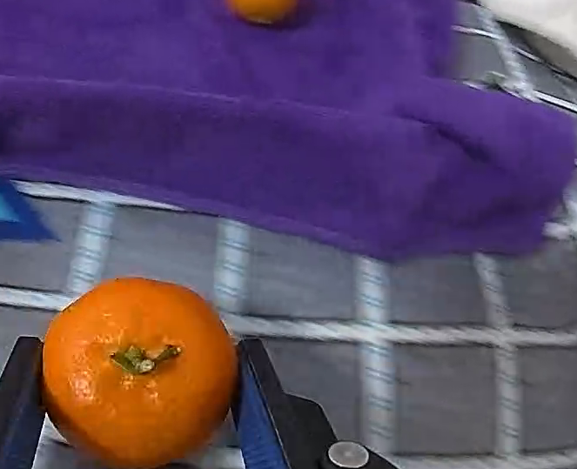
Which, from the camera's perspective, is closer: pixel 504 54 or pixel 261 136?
pixel 261 136

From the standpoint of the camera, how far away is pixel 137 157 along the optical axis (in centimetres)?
15.6

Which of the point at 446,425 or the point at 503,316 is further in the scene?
the point at 503,316

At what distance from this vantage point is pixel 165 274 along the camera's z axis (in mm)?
153

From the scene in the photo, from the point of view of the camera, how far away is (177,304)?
108mm

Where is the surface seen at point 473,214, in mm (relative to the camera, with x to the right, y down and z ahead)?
(60, -6, 164)

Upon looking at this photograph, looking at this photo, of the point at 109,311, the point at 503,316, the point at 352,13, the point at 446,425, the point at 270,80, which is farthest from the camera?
the point at 352,13

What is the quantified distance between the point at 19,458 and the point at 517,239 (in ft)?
0.527

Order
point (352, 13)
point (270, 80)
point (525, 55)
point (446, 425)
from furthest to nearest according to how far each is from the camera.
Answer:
point (525, 55)
point (352, 13)
point (270, 80)
point (446, 425)

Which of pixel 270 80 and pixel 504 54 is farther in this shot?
pixel 504 54

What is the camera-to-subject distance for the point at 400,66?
17.6 centimetres

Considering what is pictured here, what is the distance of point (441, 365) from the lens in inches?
5.87

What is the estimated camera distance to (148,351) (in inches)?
3.84

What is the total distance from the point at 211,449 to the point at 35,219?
0.297ft

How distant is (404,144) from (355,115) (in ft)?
0.053

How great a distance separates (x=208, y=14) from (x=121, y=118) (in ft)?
0.334

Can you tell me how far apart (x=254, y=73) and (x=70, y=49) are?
7.7cm

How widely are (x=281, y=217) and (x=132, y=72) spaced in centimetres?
8.7

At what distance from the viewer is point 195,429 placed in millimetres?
98

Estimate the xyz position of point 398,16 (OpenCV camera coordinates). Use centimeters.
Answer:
(4.6, -8.1, 19.1)

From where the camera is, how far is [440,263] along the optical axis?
6.71 inches

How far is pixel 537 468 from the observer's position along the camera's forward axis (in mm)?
135

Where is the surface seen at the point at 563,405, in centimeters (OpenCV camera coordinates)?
(8.8, 5.1, 14.5)
